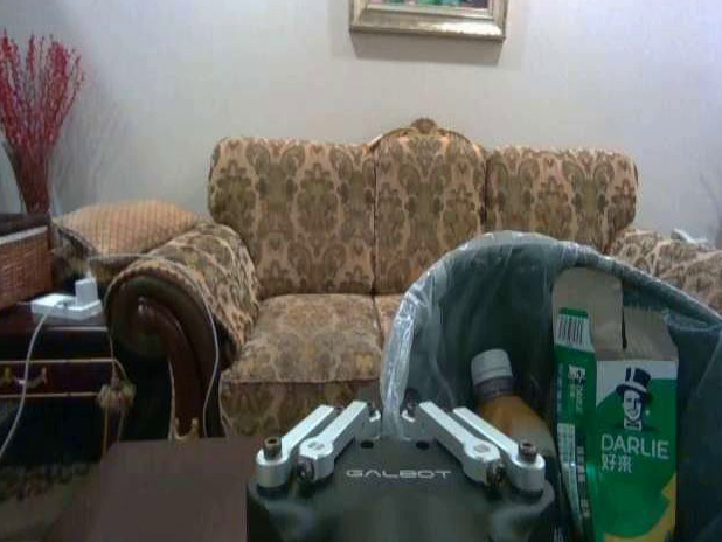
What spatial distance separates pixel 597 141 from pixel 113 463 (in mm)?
2408

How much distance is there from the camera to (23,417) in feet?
4.188

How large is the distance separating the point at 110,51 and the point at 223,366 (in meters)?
1.424

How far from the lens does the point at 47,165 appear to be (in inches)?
69.10

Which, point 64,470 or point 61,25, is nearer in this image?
point 64,470

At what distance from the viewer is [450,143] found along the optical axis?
1.791 meters

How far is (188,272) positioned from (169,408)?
34.9 cm

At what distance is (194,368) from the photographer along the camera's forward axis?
3.864 ft

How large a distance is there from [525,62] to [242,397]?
187.1cm

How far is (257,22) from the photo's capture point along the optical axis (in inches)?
73.76

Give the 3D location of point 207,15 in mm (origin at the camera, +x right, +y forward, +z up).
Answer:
(-747, 1850, 931)

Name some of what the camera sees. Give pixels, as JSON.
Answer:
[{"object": "trash bin", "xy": [502, 269]}, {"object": "green-yellow wrapper tube", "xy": [619, 443]}, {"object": "tan bottle", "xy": [502, 401]}]

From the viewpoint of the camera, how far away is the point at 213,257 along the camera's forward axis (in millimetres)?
1389

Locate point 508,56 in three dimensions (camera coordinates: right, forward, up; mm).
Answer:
(784, 1996, 853)

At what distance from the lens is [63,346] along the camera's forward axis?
4.128 ft

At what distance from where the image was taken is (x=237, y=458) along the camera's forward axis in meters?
0.727

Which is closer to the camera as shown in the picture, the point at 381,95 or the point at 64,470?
the point at 64,470

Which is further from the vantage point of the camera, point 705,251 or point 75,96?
point 75,96
